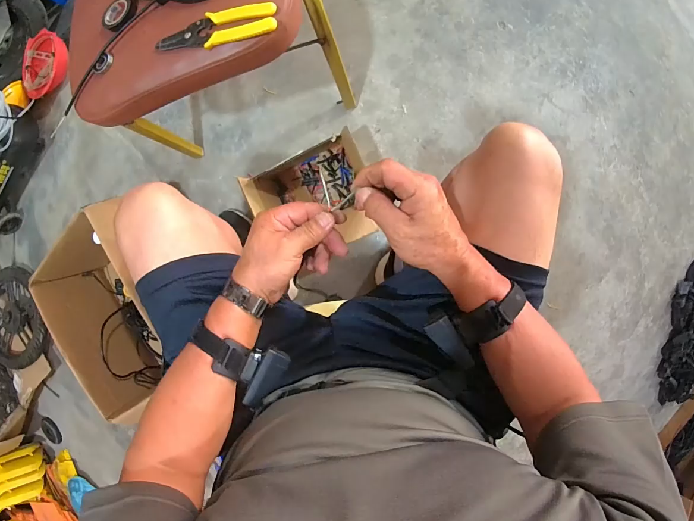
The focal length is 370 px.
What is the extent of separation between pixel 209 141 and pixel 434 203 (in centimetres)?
72.5

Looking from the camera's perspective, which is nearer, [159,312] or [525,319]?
[525,319]

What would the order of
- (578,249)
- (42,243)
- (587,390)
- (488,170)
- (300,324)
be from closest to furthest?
(587,390), (488,170), (300,324), (578,249), (42,243)

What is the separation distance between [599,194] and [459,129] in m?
0.401

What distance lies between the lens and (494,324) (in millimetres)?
331

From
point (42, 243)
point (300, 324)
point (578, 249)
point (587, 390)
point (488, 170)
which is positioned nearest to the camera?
point (587, 390)

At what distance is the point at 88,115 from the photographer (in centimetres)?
42.0

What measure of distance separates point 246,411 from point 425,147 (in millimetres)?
669

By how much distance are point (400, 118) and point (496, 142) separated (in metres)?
0.458

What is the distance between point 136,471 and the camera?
0.864 ft

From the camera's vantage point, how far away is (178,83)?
401 mm

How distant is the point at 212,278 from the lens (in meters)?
0.443

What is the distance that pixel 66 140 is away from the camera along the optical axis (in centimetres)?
90.5

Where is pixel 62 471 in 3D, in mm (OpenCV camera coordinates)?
(-1303, 993, 1091)

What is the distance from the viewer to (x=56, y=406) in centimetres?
108.6

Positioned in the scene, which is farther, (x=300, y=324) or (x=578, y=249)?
(x=578, y=249)

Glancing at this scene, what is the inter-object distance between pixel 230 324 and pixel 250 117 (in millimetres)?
651

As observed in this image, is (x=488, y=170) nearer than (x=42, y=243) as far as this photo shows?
Yes

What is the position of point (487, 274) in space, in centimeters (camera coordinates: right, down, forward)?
(13.9, 1.4, 34.3)

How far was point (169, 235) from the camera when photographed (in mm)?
402

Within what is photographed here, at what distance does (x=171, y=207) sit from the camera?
0.414 metres

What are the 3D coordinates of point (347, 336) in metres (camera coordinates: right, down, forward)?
(0.001, 0.093, 0.449)

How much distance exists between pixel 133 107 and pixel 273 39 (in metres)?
0.223
